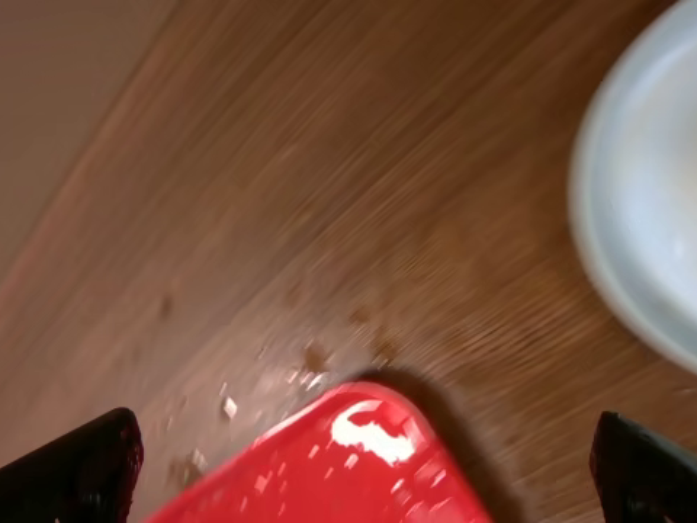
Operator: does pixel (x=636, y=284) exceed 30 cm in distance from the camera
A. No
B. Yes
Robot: A
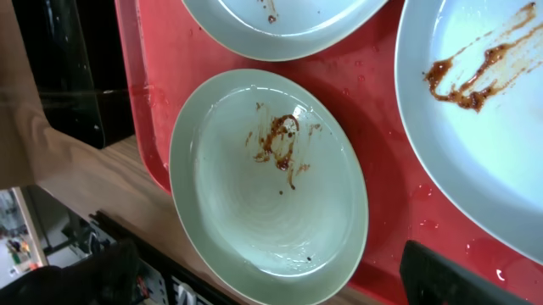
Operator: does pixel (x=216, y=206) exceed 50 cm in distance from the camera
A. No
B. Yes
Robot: A
